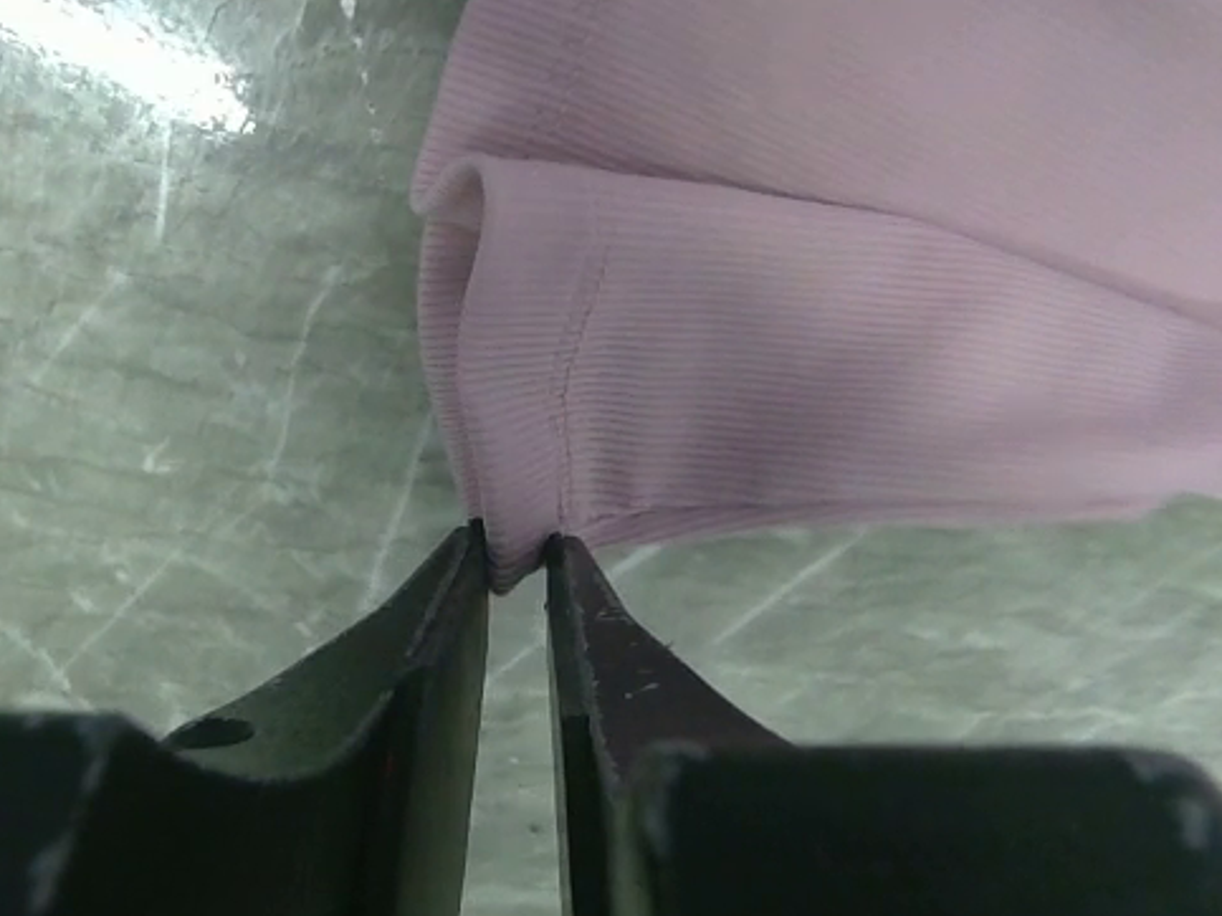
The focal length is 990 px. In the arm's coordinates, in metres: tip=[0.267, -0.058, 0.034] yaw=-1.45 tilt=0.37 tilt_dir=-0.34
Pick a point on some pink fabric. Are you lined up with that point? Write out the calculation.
Pink fabric: at (889, 168)
Where the gripper would land: (504, 492)
Error right in the picture ≈ 0.061 m
Error up in the picture ≈ 0.049 m
Picture right, in the arm's axes = (cos(yaw), sin(yaw)) = (cos(-1.45), sin(-1.45)) = (0.121, -0.993)
Picture up, in the arm's axes = (-sin(yaw), cos(yaw)) = (0.993, 0.121)
Move = error right × picture right + error up × picture up = 0.061 × (0.121, -0.993) + 0.049 × (0.993, 0.121) = (0.056, -0.055) m
Target = tip + move = (0.267, -0.058) + (0.056, -0.055) = (0.323, -0.113) m
Length of the move = √(0.056² + (-0.055)²) = 0.078 m
Lined up (within 0.02 m)? 0.078 ≥ 0.02, so no
